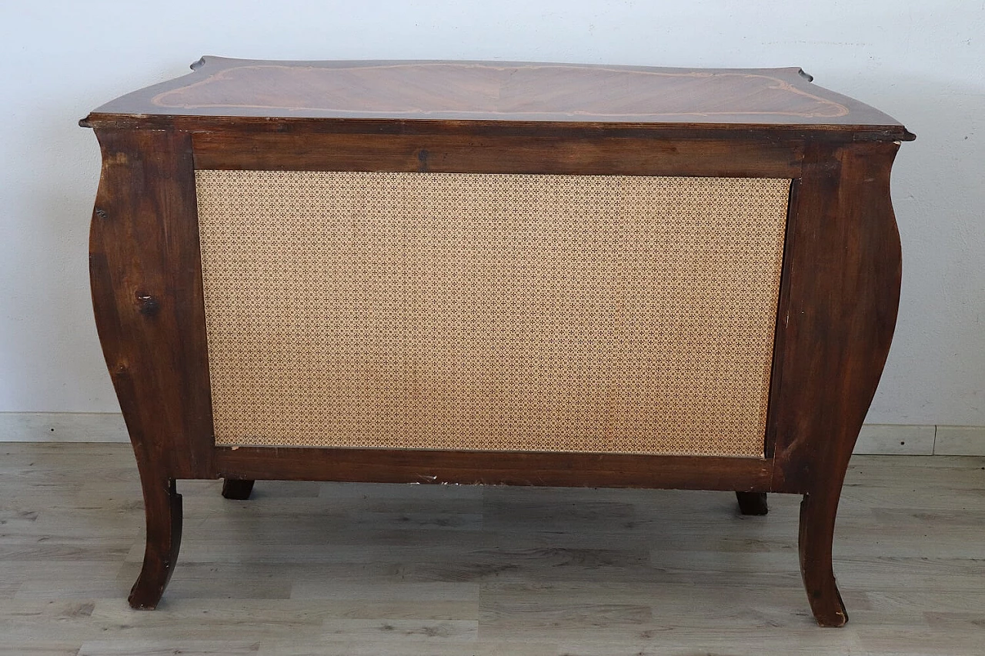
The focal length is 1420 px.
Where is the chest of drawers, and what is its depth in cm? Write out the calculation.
Pixel: (496, 281)
Edge pixels: (95, 270), (899, 288)
Size in pixels = √((899 − 95)² + (288 − 270)²) = 804 px
Actual size ≈ 118.6 cm
Distance from the camera = focal length × actual size ÷ size in pixels = 1420 × 118.6 ÷ 804 = 209.5 cm
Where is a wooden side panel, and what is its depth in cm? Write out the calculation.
Pixel: (151, 298)
Edge pixels: (137, 133), (169, 476)
Size in pixels = √((169 − 137)² + (476 − 133)²) = 344 px
Actual size ≈ 51.0 cm
Distance from the camera = focal length × actual size ÷ size in pixels = 1420 × 51.0 ÷ 344 = 210.5 cm
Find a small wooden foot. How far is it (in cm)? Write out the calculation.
Pixel: (820, 558)
Edge pixels: (813, 495), (826, 625)
Size in pixels = √((826 − 813)² + (625 − 495)²) = 131 px
Actual size ≈ 20.8 cm
Distance from the camera = focal length × actual size ÷ size in pixels = 1420 × 20.8 ÷ 131 = 225.5 cm
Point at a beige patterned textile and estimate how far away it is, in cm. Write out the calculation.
Pixel: (492, 308)
Edge pixels: (206, 304), (772, 313)
Size in pixels = √((772 − 206)² + (313 − 304)²) = 566 px
Actual size ≈ 83.6 cm
Distance from the camera = focal length × actual size ÷ size in pixels = 1420 × 83.6 ÷ 566 = 209.7 cm
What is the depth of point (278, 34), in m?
2.639
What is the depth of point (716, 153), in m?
2.008
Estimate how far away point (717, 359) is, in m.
2.105
